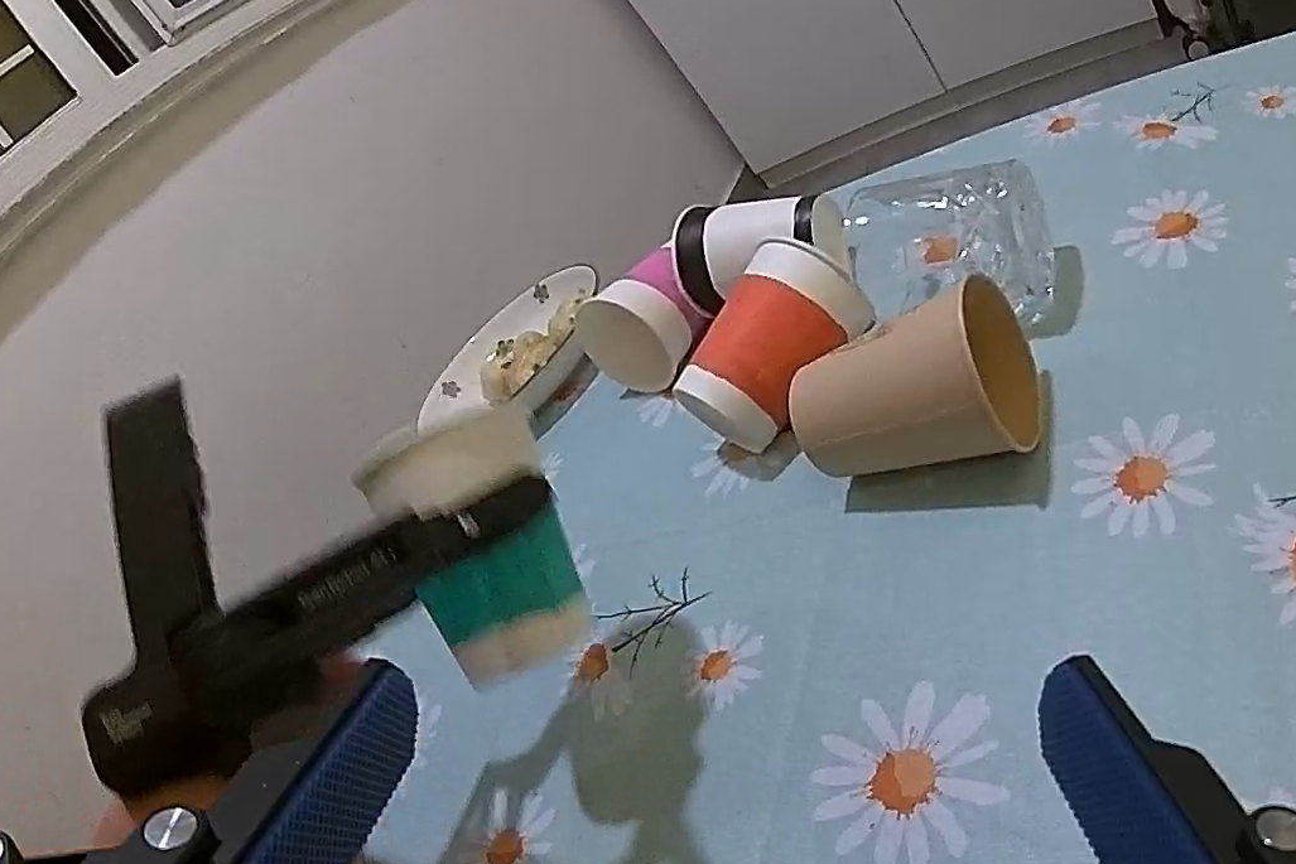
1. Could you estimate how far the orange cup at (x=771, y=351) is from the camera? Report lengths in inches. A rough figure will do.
14 in
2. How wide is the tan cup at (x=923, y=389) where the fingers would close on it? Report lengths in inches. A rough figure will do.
2 in
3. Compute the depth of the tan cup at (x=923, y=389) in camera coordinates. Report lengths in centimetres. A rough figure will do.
27 cm
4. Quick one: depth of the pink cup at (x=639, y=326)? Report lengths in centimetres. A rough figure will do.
46 cm
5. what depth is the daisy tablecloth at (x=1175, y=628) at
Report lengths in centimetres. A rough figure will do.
20 cm
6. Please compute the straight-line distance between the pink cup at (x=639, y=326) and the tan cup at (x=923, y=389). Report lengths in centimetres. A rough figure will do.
23 cm
